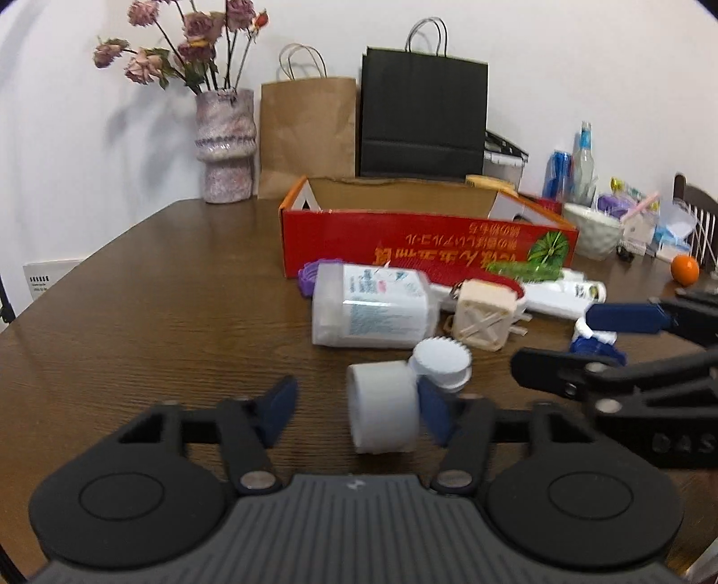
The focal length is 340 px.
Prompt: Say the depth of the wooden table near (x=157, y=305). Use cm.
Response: 28.1 cm.

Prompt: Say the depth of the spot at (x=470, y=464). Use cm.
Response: 6.5 cm.

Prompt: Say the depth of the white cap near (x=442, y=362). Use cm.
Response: 20.3 cm.

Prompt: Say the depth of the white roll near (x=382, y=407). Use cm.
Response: 13.8 cm.

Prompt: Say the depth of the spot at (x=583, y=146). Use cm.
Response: 66.7 cm.

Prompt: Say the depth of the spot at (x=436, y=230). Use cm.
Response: 31.2 cm.

